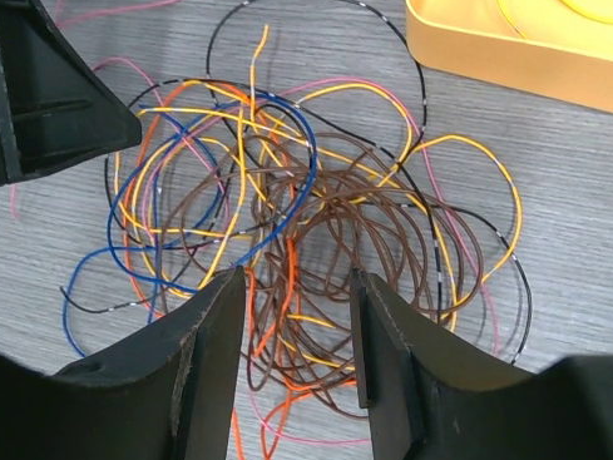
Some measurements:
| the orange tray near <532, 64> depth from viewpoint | 19.4 cm |
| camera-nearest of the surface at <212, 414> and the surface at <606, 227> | the surface at <212, 414> |
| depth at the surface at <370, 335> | 12.0 cm |
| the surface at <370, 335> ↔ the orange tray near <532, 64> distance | 14.0 cm |
